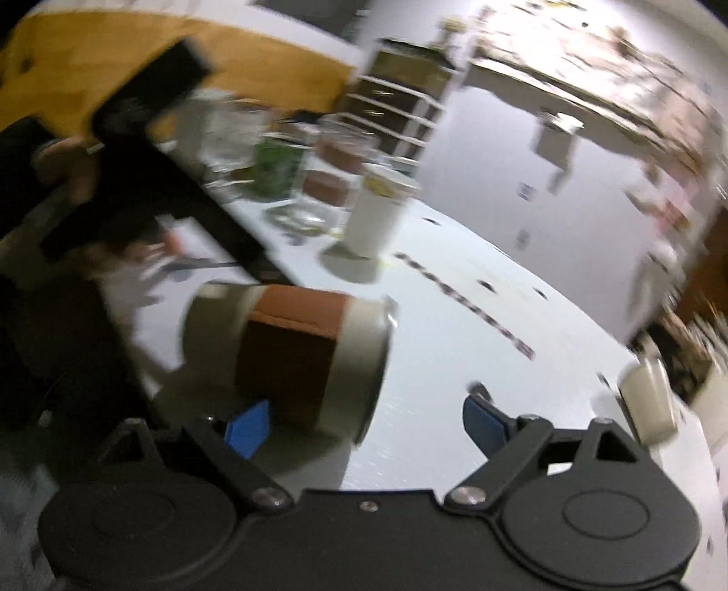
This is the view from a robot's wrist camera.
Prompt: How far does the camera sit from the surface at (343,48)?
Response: It's about 1249 mm away.

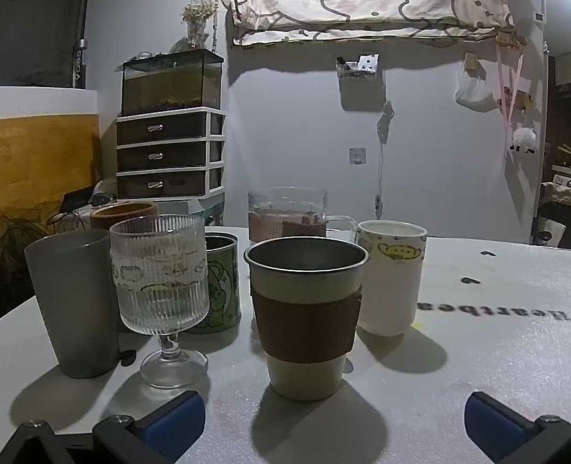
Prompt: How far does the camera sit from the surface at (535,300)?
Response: It's about 438 mm away.

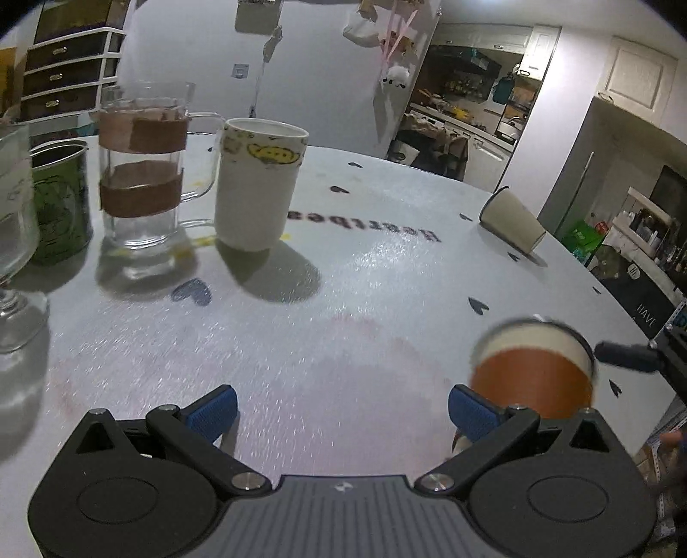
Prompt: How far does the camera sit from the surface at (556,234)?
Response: It's about 1651 mm away.

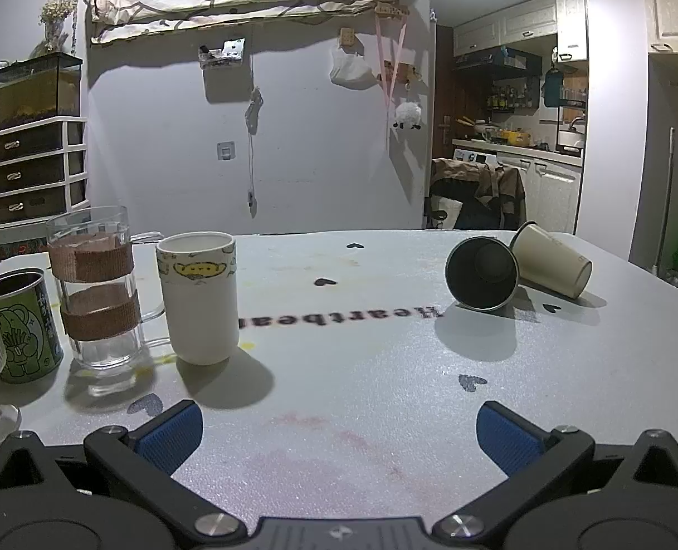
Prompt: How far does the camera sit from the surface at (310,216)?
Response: It's about 1364 mm away.

